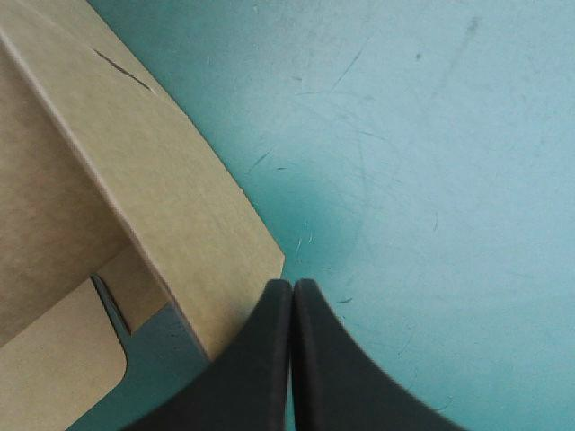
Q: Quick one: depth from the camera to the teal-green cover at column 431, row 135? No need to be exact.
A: 11 in
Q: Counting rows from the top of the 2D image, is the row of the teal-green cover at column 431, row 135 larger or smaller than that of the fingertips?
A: smaller
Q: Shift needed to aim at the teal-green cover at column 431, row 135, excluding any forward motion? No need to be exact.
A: 3 in to the right, 0 in up
